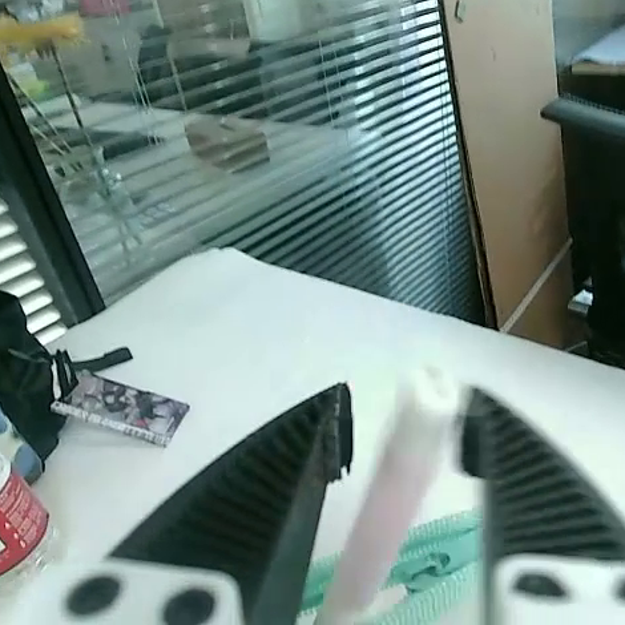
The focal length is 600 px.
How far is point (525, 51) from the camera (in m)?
1.10
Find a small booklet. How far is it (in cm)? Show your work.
Location: (121, 406)
Edge pixels: (71, 391), (178, 426)
Span in pixels = sqrt((178 - 71)^2 + (426 - 391)^2) = 113 px
Physical span: about 9.7 cm
Depth = focal length * physical span / span in pixels = 600 * 9.7 / 113 = 51.5 cm
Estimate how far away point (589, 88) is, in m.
1.31
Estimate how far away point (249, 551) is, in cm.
8.6
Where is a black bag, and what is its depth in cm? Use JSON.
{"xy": [4, 359], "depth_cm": 44.5}
